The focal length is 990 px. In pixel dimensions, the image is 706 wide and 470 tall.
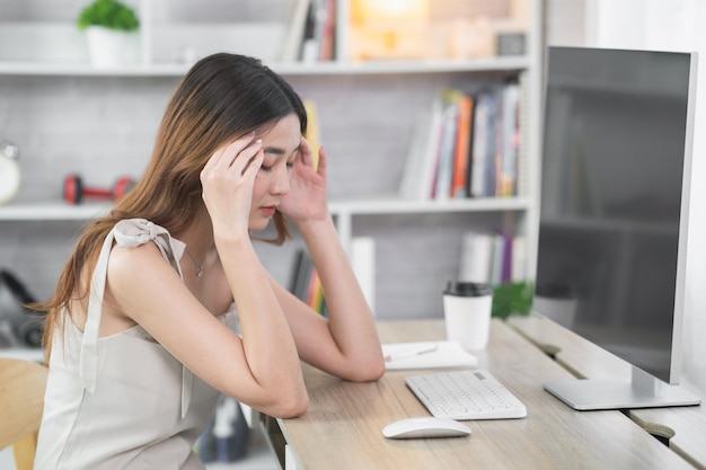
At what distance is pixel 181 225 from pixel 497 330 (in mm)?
787

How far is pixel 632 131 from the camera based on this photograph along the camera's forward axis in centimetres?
145

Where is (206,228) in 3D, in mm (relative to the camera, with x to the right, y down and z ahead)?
(-261, -12, 1773)

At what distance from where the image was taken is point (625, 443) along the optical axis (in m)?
1.35

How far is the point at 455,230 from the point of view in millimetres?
3463

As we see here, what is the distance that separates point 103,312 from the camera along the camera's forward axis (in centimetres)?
158

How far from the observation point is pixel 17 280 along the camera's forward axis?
10.3ft

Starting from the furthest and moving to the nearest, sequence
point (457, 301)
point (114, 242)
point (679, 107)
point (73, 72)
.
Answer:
1. point (73, 72)
2. point (457, 301)
3. point (114, 242)
4. point (679, 107)

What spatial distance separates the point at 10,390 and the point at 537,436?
859mm

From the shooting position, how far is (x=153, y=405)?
62.1 inches

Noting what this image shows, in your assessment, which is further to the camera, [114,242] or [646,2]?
[646,2]

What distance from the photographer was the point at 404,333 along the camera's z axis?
216 centimetres

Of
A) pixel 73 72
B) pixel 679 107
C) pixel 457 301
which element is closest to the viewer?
pixel 679 107

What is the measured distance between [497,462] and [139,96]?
2325mm

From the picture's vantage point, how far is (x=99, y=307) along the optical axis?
1549 millimetres

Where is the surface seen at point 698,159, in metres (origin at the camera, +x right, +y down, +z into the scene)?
(0.68, -0.15, 1.95)

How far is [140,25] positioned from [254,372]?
1917 mm

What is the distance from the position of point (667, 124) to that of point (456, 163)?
1.76 metres

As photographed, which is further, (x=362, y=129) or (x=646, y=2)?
(x=362, y=129)

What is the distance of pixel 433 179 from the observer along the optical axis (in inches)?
123

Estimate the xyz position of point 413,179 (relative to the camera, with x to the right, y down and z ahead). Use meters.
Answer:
(0.19, -0.18, 3.21)

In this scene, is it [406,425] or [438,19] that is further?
[438,19]

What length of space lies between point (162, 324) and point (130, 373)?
13 cm
